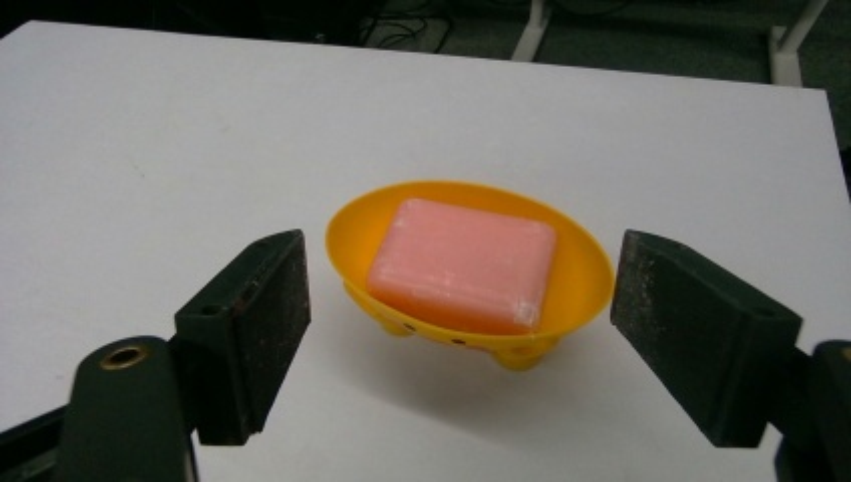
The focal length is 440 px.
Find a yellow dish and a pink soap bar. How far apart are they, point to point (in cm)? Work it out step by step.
Yellow dish: at (581, 286), depth ≈ 19.0 cm
Pink soap bar: at (458, 272), depth ≈ 18.4 cm
Gap in the image plane ≈ 5.4 cm
Depth gap = 19.0 - 18.4 = 0.6 cm
Straight-line distance = sqrt(gap in the image plane^2 + depth gap^2) = sqrt(5.4^2 + 0.6^2) = 5.4 cm
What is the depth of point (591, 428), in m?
0.195
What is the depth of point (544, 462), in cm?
19.0
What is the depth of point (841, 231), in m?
0.237
